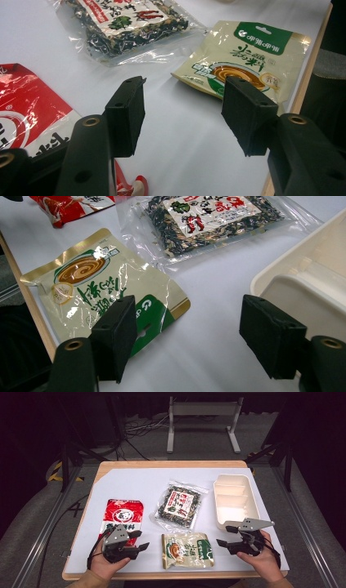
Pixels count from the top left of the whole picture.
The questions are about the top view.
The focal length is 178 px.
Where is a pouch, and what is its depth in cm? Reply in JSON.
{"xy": [245, 57], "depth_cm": 22.6}
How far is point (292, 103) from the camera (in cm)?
20.7
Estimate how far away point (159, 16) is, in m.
0.266
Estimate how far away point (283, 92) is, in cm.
20.2
